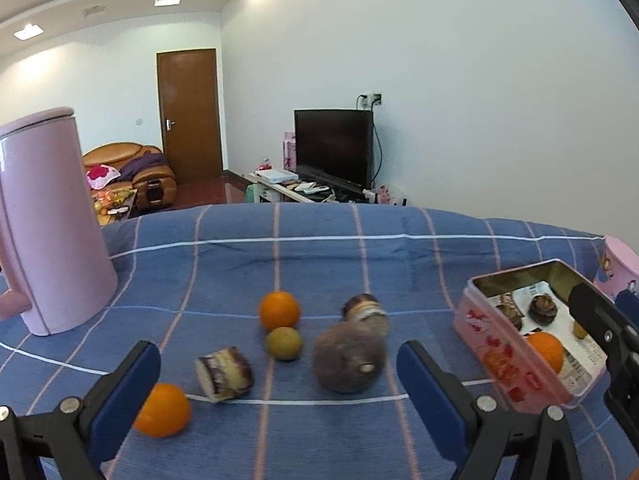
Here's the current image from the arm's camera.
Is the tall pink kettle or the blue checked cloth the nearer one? the blue checked cloth
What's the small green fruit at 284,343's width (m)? about 0.028 metres
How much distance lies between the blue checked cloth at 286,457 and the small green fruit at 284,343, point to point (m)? about 0.084 metres
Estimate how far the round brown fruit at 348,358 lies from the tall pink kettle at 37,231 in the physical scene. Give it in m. about 0.276 metres
